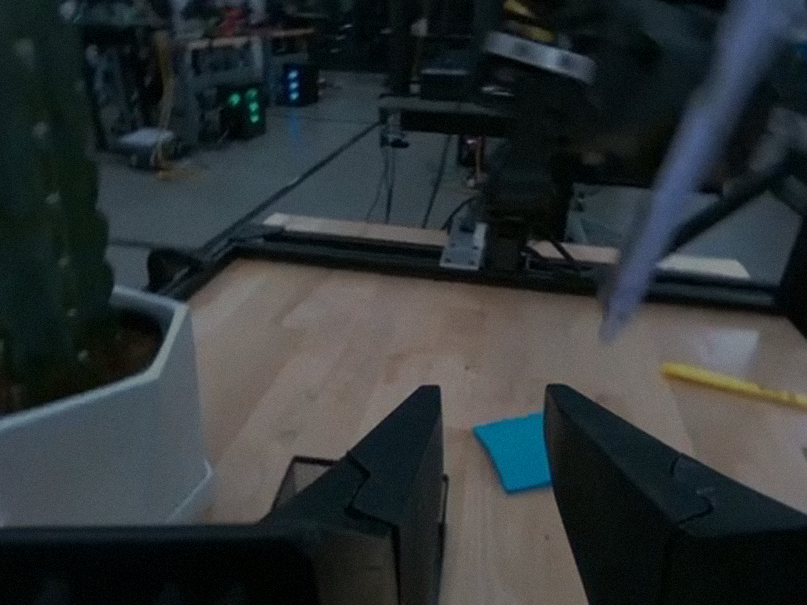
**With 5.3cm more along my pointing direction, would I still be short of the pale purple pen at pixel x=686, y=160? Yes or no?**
Yes

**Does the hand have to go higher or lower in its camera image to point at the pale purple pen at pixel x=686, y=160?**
Up

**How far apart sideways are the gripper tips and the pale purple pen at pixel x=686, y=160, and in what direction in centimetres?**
7.1cm to the right

